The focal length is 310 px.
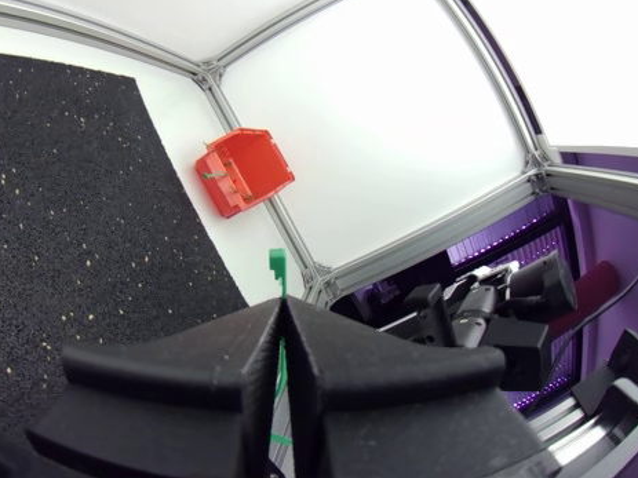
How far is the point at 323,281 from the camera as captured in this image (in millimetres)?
875

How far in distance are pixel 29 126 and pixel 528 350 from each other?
1.674ft

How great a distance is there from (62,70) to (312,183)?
67.8 centimetres

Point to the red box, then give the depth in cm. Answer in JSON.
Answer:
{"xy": [243, 171], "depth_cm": 75.3}

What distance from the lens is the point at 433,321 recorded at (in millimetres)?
194

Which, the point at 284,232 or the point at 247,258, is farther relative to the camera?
the point at 284,232

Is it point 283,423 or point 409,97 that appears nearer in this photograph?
point 283,423

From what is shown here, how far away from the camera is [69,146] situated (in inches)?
10.99

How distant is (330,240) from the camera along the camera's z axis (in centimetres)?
89.9

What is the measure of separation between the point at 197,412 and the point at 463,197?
0.897 metres

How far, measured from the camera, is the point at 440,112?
760 mm

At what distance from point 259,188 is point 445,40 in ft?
2.199

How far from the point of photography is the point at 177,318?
35.8 cm

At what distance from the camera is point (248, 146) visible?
0.731m

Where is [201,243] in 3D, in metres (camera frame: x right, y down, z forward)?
(-0.189, 0.008, 0.483)

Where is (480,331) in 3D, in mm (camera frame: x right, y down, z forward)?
(126, 72, 213)

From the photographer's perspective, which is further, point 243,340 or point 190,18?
point 190,18

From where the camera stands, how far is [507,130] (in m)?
0.740
